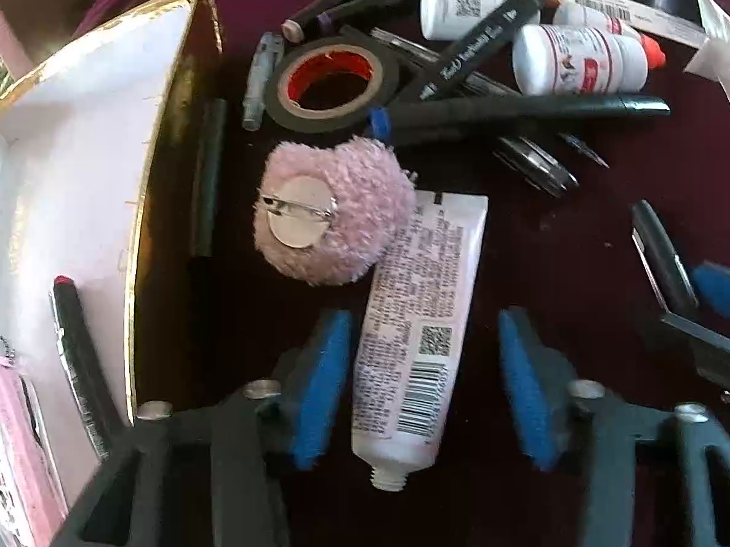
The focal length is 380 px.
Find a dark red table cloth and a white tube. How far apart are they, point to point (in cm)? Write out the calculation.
Dark red table cloth: pixel (478, 529), depth ≈ 9.4 cm
White tube: pixel (413, 329), depth ≈ 10.9 cm
Difference in the image plane ≈ 7.5 cm
Depth difference = 10.9 − 9.4 = 1.5 cm
Distance = √(difference in the image plane² + depth difference²) = √(7.5² + 1.5²) = 7.6 cm
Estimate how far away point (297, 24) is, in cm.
17.6
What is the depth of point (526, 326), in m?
0.101
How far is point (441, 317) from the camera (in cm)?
11.1
